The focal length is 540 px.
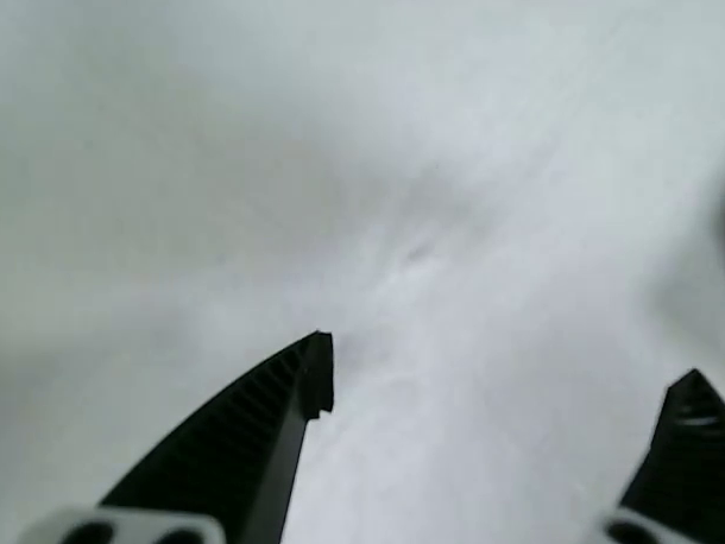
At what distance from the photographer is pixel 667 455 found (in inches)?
3.57

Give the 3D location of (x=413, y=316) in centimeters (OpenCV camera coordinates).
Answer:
(1.6, 1.4, 16.7)

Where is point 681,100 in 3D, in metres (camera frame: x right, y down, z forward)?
(0.113, -0.061, 0.191)

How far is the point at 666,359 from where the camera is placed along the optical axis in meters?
0.180

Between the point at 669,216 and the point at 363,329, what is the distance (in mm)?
114

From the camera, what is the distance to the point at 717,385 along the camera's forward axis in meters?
0.183

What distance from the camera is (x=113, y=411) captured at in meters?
0.150

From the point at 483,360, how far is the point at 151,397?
10.0 centimetres

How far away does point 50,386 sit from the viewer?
5.82 inches

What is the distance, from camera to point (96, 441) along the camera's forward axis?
5.84 inches

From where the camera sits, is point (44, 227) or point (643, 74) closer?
point (44, 227)

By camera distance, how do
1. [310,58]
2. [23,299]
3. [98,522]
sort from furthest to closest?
[310,58] → [23,299] → [98,522]

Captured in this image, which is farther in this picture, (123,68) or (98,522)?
(123,68)

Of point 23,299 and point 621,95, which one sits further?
point 621,95

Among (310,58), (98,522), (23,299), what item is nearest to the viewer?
(98,522)

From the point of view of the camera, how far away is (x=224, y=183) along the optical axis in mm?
161

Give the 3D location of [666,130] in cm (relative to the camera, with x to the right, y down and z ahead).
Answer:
(10.6, -5.0, 18.9)

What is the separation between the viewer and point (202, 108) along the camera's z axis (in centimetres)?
16.2

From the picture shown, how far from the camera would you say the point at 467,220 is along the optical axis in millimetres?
173

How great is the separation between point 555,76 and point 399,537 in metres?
0.157

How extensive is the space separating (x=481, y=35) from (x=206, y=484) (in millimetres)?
161

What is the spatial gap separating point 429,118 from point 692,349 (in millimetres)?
118
